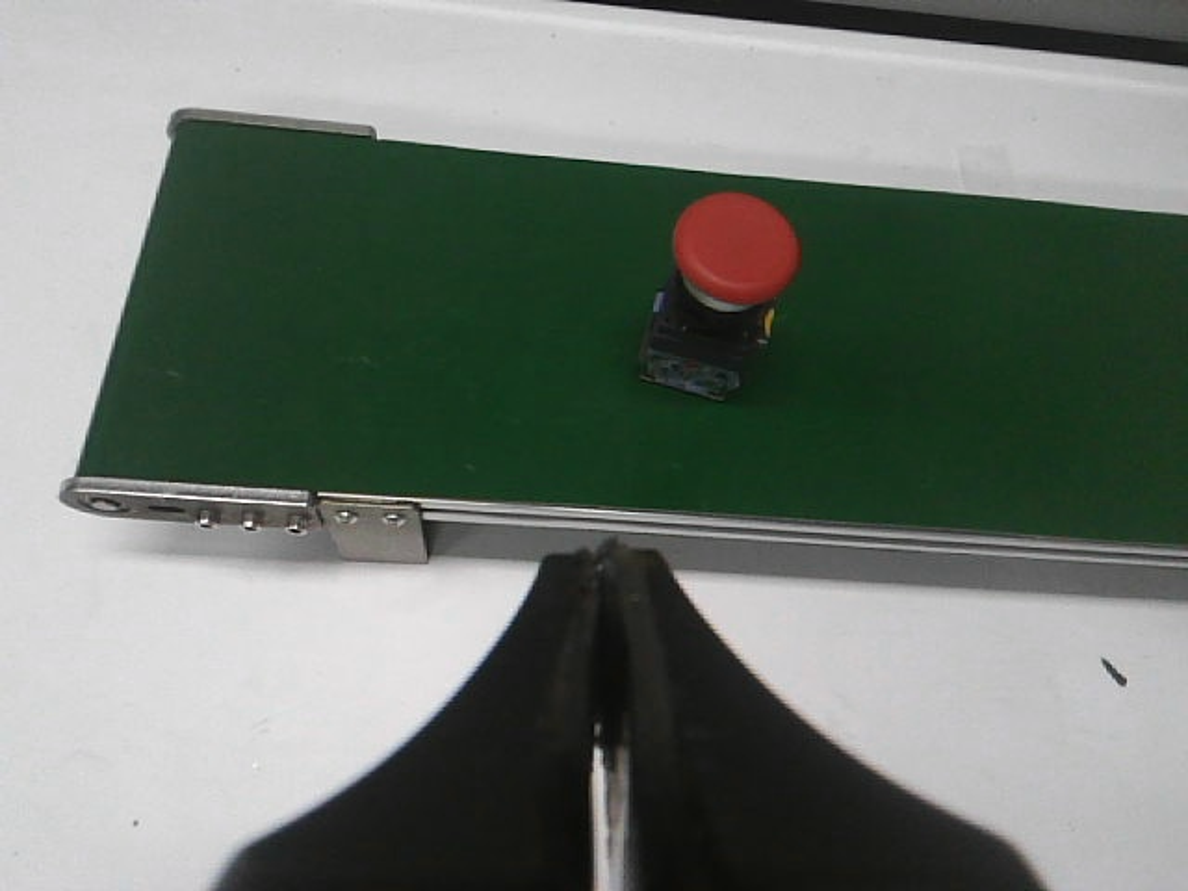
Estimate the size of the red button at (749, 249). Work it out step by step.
Real span ~ 3.7 cm
Edges: (674, 249), (799, 249)
Apparent span = 799 - 674 = 125 px
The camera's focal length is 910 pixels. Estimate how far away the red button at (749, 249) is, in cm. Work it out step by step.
Depth = focal length * real span / apparent span = 910 * 3.7 / 125 = 26.9 cm
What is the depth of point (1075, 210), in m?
0.39
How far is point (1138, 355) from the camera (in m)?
0.36
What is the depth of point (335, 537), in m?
0.33
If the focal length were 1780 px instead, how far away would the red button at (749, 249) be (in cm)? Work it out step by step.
Depth = focal length * real span / apparent span = 1780 * 3.7 / 125 = 52.7 cm
